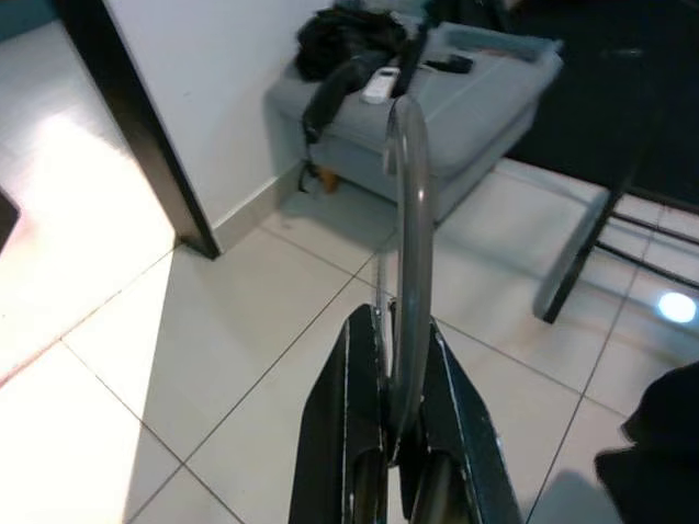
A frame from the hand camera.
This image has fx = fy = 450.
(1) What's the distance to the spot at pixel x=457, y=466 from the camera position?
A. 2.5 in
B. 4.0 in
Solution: A
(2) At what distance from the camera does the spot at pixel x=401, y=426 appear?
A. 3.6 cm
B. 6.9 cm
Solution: B
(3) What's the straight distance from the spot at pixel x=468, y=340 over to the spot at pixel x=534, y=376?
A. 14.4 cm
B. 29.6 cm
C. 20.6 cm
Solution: A
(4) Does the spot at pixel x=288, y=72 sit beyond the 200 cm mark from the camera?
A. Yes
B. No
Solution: B
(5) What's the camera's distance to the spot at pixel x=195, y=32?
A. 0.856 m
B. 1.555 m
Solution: A
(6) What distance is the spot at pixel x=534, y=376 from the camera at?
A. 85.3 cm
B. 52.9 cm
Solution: A
